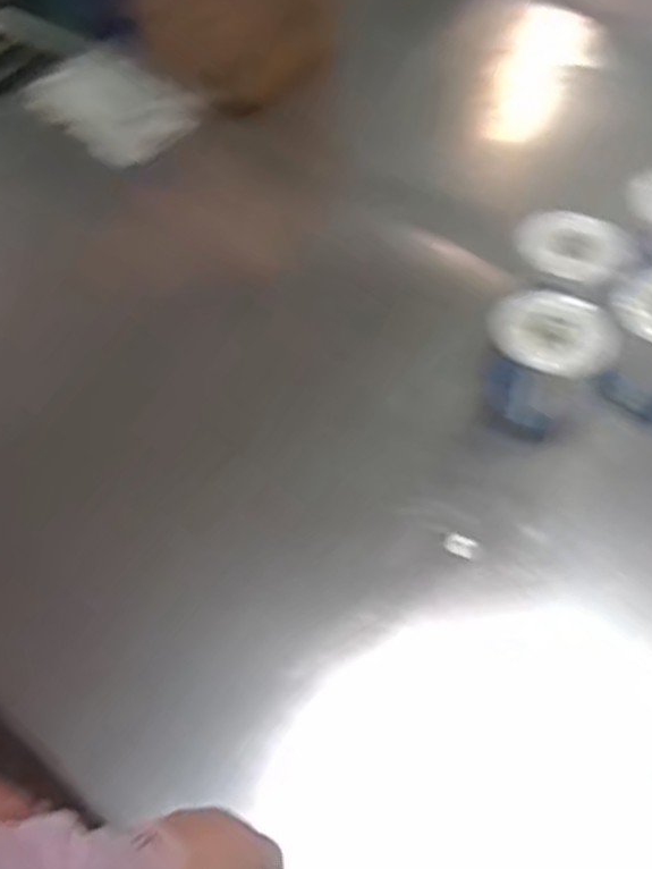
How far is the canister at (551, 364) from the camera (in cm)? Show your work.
Edges: (543, 289), (543, 439)
True size ≈ 15.9 cm
Size in the image = 439 - 289 = 150 px
Focal length ≈ 890 px
Distance = focal length * true size / size in the image = 890 * 15.9 / 150 = 94.3 cm
